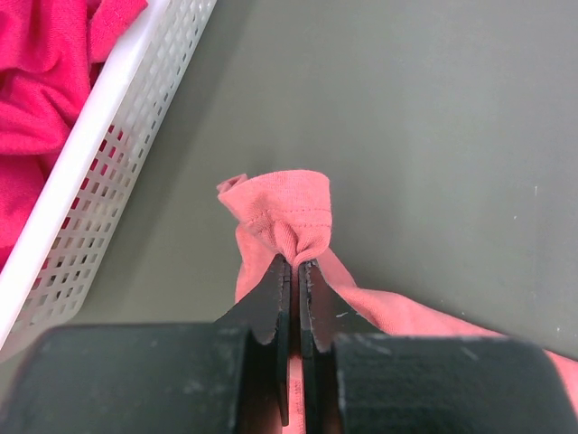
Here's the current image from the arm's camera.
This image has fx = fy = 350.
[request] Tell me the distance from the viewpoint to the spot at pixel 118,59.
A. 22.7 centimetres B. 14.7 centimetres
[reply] B
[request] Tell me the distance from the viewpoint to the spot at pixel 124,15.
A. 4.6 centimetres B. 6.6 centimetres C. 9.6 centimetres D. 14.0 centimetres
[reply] D
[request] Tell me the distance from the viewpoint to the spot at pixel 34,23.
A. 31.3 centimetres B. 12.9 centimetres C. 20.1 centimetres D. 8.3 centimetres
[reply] B
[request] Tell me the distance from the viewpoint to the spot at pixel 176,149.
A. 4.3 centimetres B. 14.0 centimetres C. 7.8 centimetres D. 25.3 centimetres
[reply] D
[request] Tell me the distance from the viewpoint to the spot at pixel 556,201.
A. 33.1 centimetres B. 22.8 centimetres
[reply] B
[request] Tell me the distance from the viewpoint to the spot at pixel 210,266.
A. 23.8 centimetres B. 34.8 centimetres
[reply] A
